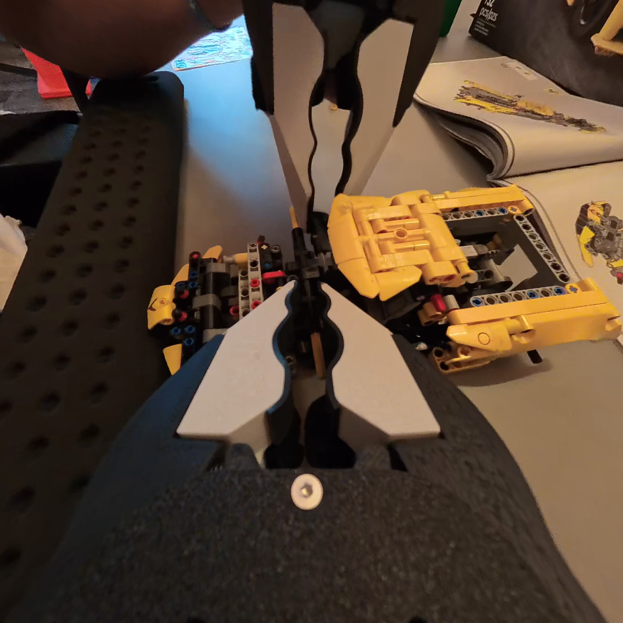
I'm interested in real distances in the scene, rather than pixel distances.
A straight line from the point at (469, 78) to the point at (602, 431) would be forty-four centimetres long.
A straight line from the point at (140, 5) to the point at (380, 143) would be twenty-six centimetres long.
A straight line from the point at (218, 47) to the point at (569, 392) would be fifty-nine centimetres long.
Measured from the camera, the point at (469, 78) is thirty-five centimetres away.
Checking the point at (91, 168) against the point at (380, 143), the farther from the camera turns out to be the point at (91, 168).
